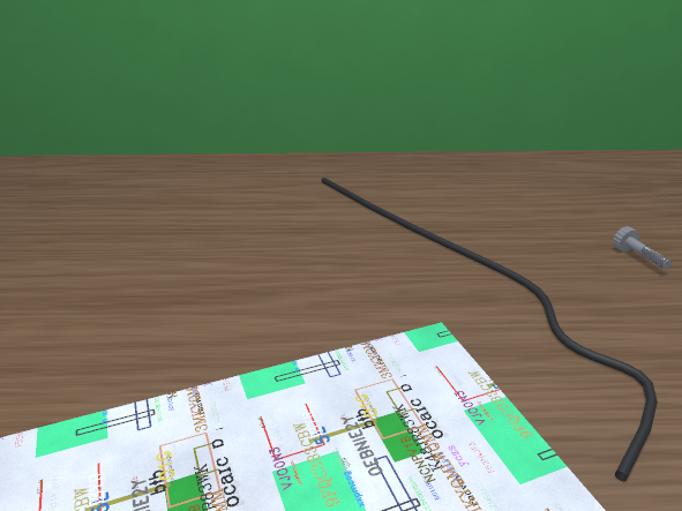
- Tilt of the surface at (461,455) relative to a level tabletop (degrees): 0
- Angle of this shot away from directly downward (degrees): 60
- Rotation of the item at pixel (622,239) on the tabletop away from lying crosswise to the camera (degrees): 71
